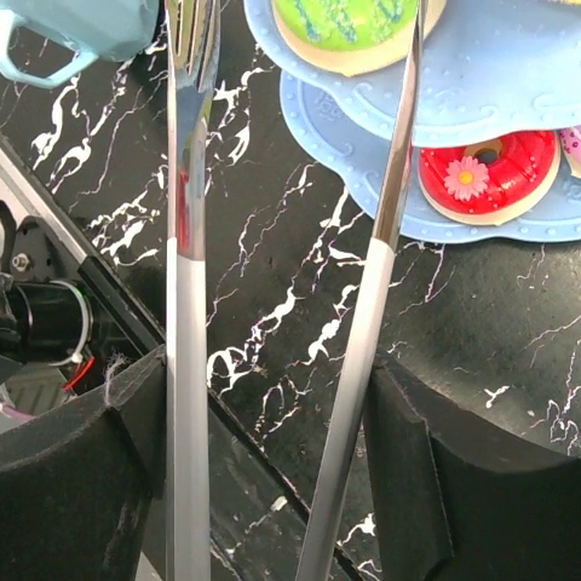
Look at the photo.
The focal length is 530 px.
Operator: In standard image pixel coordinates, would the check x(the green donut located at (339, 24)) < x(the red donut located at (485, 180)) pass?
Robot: Yes
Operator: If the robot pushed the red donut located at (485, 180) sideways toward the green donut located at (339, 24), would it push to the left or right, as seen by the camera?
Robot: Left
